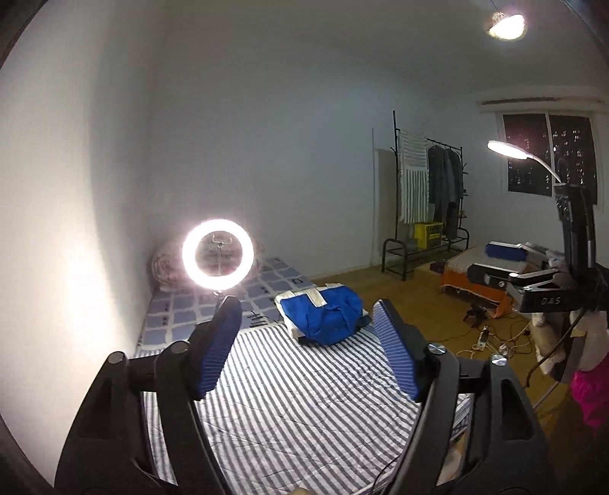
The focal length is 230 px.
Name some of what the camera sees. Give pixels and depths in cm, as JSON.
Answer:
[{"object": "orange-covered bench", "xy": [458, 283], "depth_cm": 188.4}, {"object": "striped bed sheet", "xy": [305, 400], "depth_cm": 56.5}, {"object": "clothes rack", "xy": [430, 206], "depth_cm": 274.7}, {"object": "small tripod", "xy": [218, 254], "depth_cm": 86.1}]

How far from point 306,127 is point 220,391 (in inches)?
92.21

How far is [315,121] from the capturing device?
2243 mm

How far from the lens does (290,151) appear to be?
2184 mm

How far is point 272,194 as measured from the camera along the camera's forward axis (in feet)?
7.158

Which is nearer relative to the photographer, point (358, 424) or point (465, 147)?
point (358, 424)

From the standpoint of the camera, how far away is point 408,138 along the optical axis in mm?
2329

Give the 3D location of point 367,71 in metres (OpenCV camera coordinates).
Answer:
(0.829, -2.281, 2.404)

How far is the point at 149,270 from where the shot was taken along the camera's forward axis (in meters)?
1.393

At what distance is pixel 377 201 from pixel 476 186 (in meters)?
1.963

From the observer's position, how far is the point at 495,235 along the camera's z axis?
2827 mm

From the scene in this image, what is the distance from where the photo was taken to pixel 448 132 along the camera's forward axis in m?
3.261

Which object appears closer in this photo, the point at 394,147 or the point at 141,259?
the point at 141,259

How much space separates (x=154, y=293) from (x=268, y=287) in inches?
32.62

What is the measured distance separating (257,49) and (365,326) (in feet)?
8.538

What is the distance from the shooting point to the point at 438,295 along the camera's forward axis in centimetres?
201.3

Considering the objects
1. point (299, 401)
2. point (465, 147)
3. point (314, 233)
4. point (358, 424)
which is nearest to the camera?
point (358, 424)

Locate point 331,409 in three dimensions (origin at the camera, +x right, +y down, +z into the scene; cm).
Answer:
(7.3, 45.9, 52.5)
